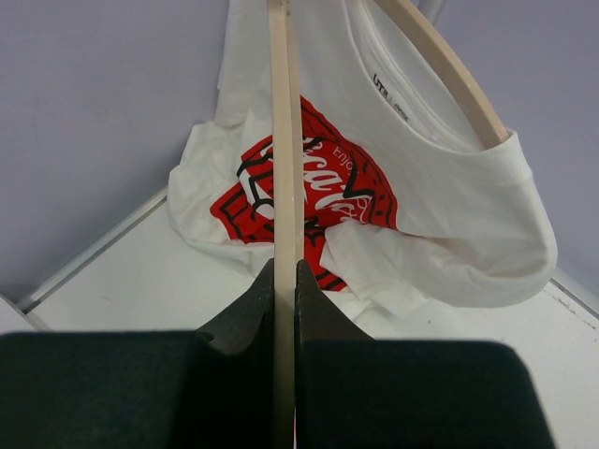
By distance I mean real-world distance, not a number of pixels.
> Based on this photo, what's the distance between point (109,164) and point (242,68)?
20.5 centimeters
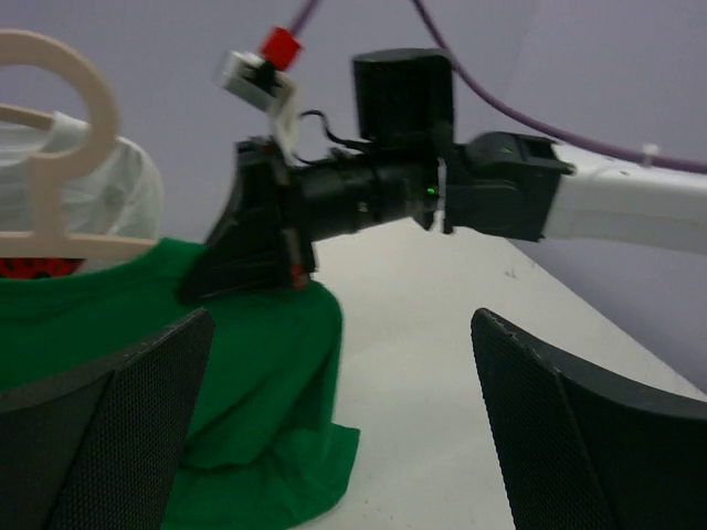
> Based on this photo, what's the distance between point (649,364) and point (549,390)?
82.2 centimeters
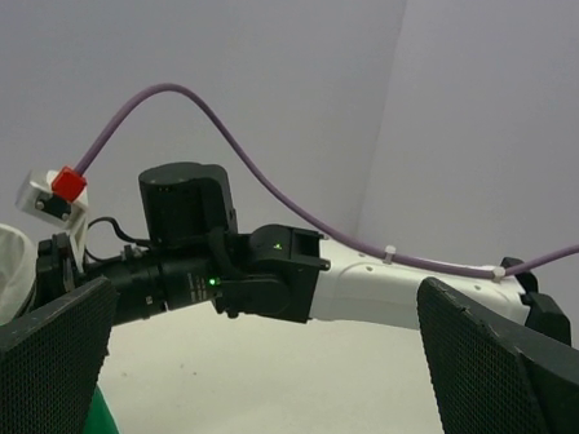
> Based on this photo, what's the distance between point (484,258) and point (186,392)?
63.7 centimeters
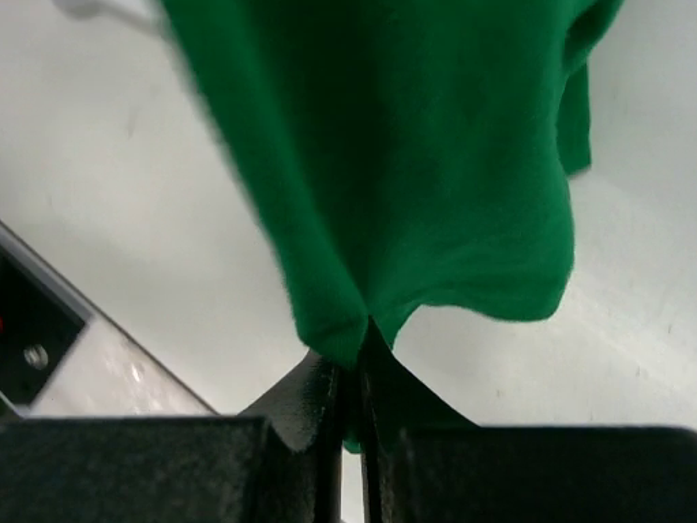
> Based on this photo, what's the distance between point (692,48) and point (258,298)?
31.5 centimeters
